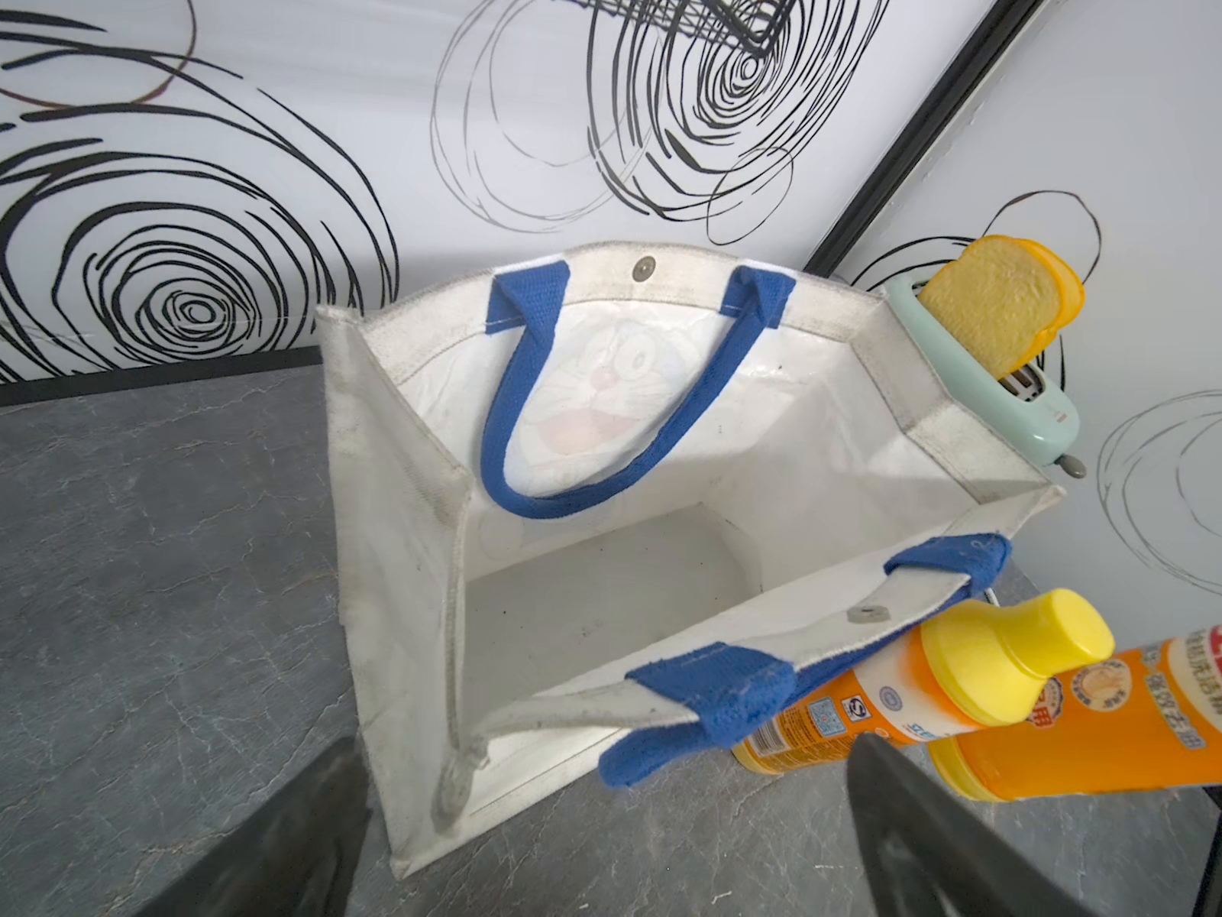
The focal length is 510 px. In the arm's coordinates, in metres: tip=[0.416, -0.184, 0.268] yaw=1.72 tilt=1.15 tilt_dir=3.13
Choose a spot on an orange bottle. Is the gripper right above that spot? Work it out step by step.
Orange bottle: at (1173, 717)
Going straight down, the gripper lands at: (453, 836)
Offset right in the picture ~ 0.261 m
Offset up in the picture ~ 0.032 m
Picture right, in the arm's axes = (cos(yaw), sin(yaw)) = (cos(1.72), sin(1.72)) = (-0.149, 0.989)
Picture up, in the arm's axes = (-sin(yaw), cos(yaw)) = (-0.989, -0.149)
Move = offset right * picture right + offset up * picture up = 0.261 * (-0.149, 0.989) + 0.032 * (-0.989, -0.149) = (-0.071, 0.253) m
Goal = tip + move = (0.416, -0.184) + (-0.071, 0.253) = (0.345, 0.069) m
Distance to move = sqrt((-0.071)**2 + 0.253**2) = 0.263 m
Lined up (within 0.02 m)? 0.263 >= 0.02, so no
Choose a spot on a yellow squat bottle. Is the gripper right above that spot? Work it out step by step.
Yellow squat bottle: at (959, 676)
Going straight down, the gripper lands at: (453, 836)
Offset right in the picture ~ 0.192 m
Offset up in the picture ~ 0.050 m
Picture right, in the arm's axes = (cos(yaw), sin(yaw)) = (cos(1.72), sin(1.72)) = (-0.149, 0.989)
Picture up, in the arm's axes = (-sin(yaw), cos(yaw)) = (-0.989, -0.149)
Move = offset right * picture right + offset up * picture up = 0.192 * (-0.149, 0.989) + 0.050 * (-0.989, -0.149) = (-0.078, 0.182) m
Goal = tip + move = (0.416, -0.184) + (-0.078, 0.182) = (0.338, -0.002) m
Distance to move = sqrt((-0.078)**2 + 0.182**2) = 0.198 m
Lined up (within 0.02 m)? 0.198 >= 0.02, so no
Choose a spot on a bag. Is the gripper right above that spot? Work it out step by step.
Bag: at (654, 444)
Going straight down, the gripper lands at: (453, 836)
Offset right in the picture ~ 0.093 m
Offset up in the picture ~ 0.215 m
Picture right, in the arm's axes = (cos(yaw), sin(yaw)) = (cos(1.72), sin(1.72)) = (-0.149, 0.989)
Picture up, in the arm's axes = (-sin(yaw), cos(yaw)) = (-0.989, -0.149)
Move = offset right * picture right + offset up * picture up = 0.093 * (-0.149, 0.989) + 0.215 * (-0.989, -0.149) = (-0.226, 0.060) m
Goal = tip + move = (0.416, -0.184) + (-0.226, 0.060) = (0.190, -0.124) m
Distance to move = sqrt((-0.226)**2 + 0.060**2) = 0.234 m
Lined up (within 0.02 m)? 0.234 >= 0.02, so no
